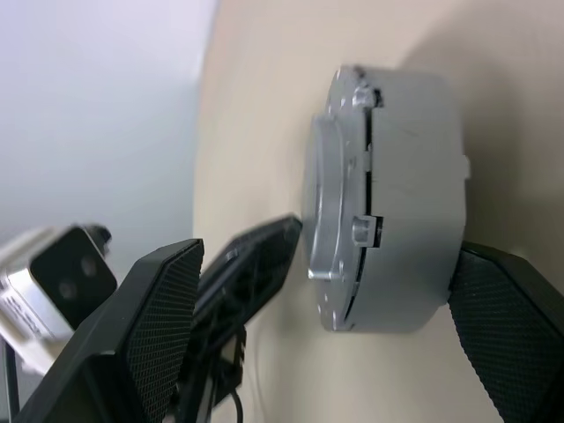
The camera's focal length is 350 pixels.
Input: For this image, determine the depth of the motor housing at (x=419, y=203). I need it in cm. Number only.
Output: 7.7
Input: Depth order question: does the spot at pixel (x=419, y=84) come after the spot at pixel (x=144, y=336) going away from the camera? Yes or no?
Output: yes
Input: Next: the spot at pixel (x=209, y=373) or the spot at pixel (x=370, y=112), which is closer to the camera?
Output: spot at pixel (x=370, y=112)
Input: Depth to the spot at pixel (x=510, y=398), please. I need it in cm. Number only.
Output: 6.9
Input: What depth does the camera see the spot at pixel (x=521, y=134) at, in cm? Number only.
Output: 10.1
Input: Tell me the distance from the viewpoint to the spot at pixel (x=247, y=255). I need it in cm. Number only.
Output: 14.2
